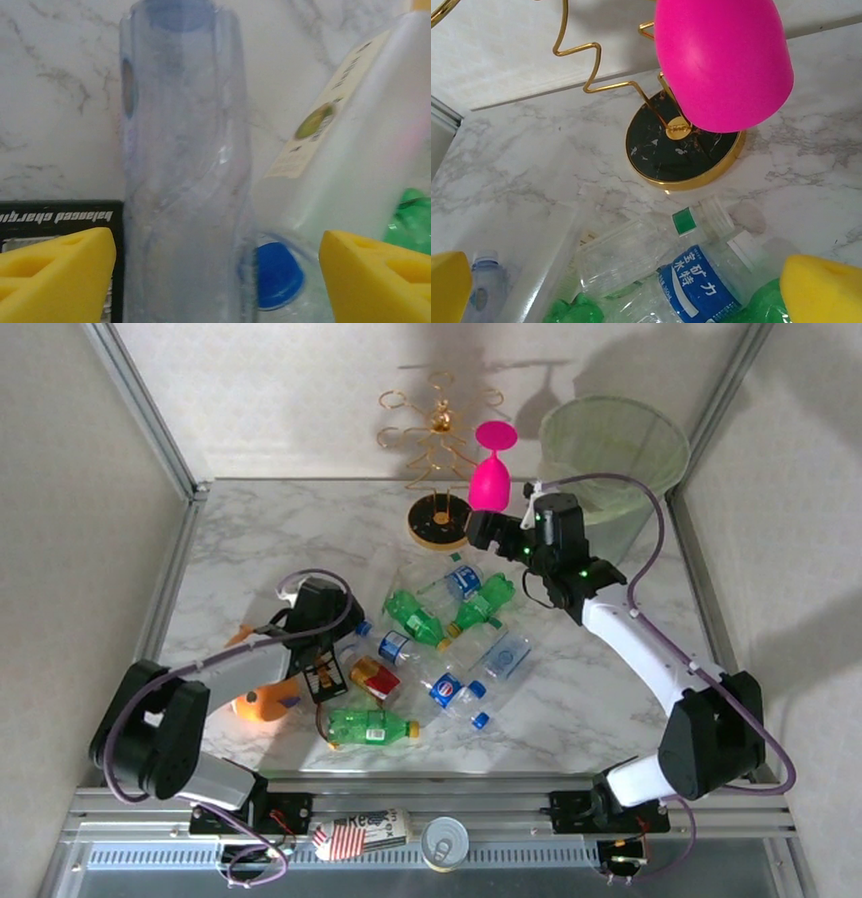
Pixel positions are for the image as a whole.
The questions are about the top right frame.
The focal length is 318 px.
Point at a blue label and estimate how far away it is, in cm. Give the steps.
Location: (697, 278)
Edge pixels: (673, 308), (718, 276)
Size in pixels = √((718 − 673)² + (308 − 276)²) = 55 px
Real size ≈ 4.4 cm
Depth = focal length × real size / size in pixels = 318 × 4.4 / 55 = 25.4 cm
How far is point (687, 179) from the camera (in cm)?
35.7
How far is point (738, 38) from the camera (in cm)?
16.5
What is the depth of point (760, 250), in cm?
26.5
